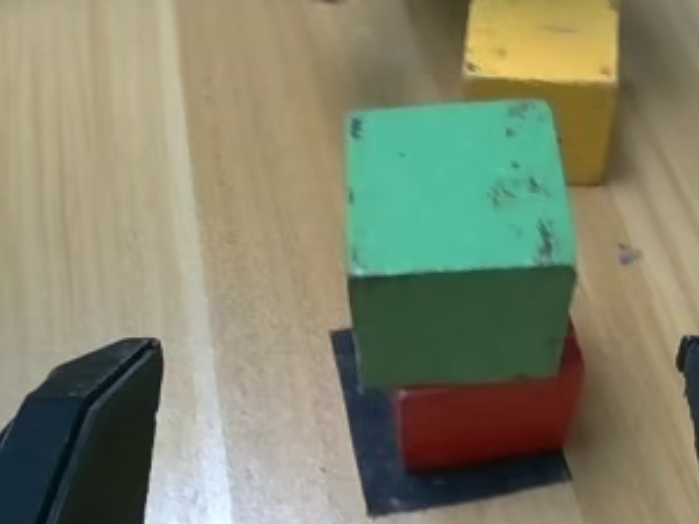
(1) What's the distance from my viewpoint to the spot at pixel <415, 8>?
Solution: Close to 0.319 m.
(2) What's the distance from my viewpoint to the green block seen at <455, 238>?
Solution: Close to 0.161 m.
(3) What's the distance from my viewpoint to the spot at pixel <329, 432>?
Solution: Close to 0.225 m.
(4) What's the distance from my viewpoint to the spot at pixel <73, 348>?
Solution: Close to 0.245 m.
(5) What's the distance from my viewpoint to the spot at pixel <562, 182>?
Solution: Close to 0.167 m.
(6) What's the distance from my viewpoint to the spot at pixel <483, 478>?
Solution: Close to 0.215 m.
